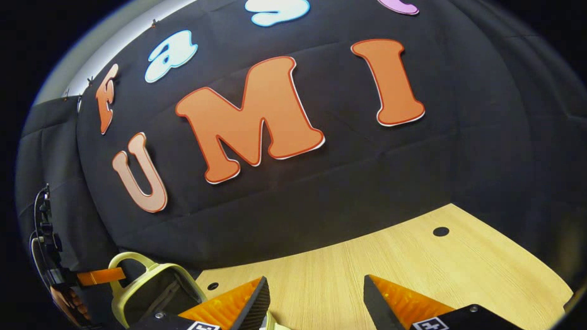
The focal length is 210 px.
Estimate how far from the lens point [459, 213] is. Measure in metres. roughly 0.496 metres
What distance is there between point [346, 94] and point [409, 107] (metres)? roughly 0.183 metres
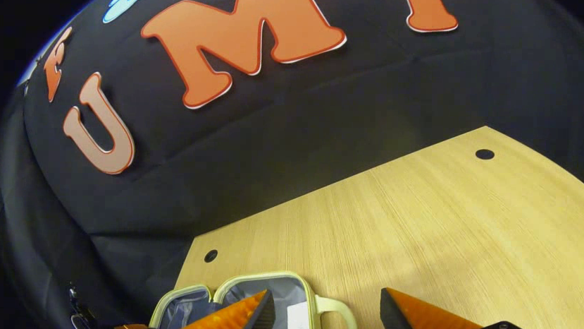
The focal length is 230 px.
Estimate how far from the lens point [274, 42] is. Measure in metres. roughly 0.374 metres
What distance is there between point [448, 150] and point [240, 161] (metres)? roughly 0.563 metres
